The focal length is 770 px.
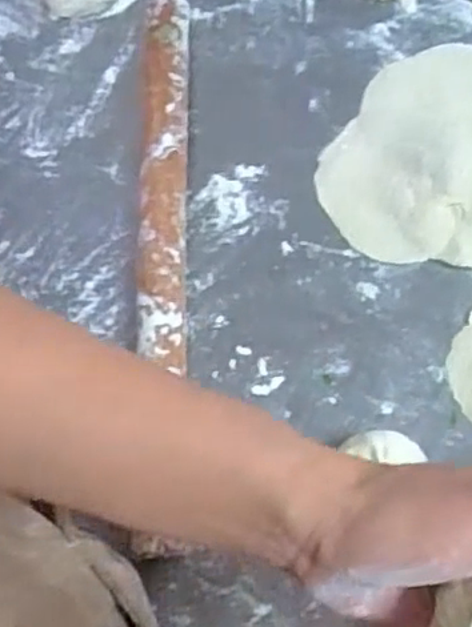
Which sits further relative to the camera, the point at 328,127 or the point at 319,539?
the point at 328,127

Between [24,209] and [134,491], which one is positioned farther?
[24,209]

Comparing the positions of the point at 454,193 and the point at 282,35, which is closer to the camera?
the point at 454,193

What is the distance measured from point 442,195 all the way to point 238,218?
0.487 feet

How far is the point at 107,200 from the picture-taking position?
22.97 inches

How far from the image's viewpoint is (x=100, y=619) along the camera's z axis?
1.295 ft

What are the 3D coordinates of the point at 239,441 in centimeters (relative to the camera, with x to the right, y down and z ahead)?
(0.1, 4.2, 25.5)

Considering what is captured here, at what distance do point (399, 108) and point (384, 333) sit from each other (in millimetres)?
172

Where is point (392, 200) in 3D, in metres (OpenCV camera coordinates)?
(0.112, -0.081, 0.545)

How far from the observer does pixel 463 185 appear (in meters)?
0.54

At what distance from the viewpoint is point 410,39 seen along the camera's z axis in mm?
595

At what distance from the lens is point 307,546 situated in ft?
0.84

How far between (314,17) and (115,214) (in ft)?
0.74

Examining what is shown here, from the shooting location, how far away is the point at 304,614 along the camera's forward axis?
485mm

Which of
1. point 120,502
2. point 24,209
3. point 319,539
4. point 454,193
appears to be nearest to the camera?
point 319,539

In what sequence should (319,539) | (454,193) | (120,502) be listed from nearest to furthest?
1. (319,539)
2. (120,502)
3. (454,193)

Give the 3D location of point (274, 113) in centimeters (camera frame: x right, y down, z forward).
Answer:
(3.0, -15.4, 59.4)

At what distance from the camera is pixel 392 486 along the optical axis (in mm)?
245

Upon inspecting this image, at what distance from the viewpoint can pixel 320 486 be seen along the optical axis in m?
0.25

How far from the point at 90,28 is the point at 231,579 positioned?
43.6 centimetres

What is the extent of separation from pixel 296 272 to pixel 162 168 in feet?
0.39

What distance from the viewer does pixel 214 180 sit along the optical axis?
580mm

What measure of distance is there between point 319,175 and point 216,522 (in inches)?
14.01
